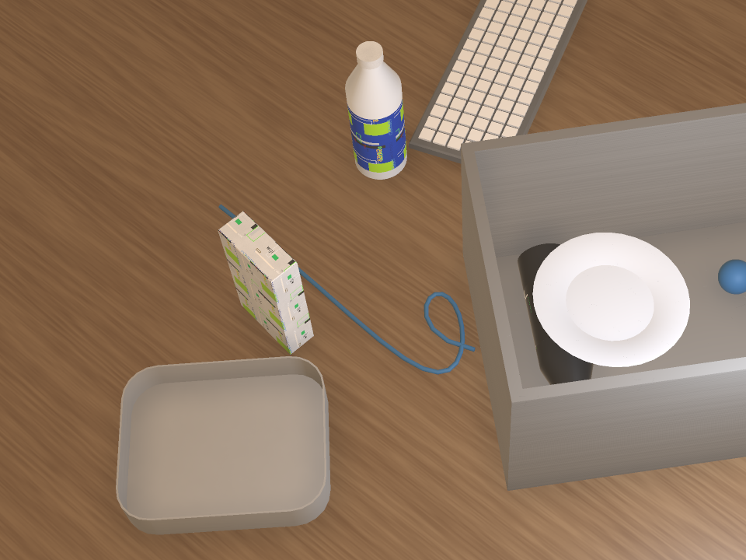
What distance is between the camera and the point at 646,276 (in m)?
1.46

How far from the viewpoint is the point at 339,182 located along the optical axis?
162.8 cm

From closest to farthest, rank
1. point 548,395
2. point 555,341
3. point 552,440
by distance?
1. point 548,395
2. point 552,440
3. point 555,341

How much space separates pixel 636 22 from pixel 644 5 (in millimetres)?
30

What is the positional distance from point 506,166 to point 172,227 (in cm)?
44.4

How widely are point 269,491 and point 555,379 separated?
331mm

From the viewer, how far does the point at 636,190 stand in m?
1.47

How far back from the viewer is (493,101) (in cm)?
165.4

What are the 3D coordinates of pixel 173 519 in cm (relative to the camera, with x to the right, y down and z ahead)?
(-20.7, 24.8, 137.4)

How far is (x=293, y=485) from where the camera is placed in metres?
1.43

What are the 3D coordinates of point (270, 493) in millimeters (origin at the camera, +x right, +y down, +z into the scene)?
(-110, 230, 1424)

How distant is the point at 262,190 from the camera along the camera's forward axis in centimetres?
163.1

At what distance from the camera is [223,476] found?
56.60 inches

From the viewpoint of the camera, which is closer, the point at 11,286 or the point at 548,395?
the point at 548,395

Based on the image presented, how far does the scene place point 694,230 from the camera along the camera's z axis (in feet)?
5.10

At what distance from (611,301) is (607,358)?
0.08 metres

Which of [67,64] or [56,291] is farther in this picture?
[67,64]

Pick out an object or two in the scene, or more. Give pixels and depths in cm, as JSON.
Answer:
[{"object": "keyboard", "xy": [496, 74], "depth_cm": 168.0}, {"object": "bottle", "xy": [376, 114], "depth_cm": 151.5}]
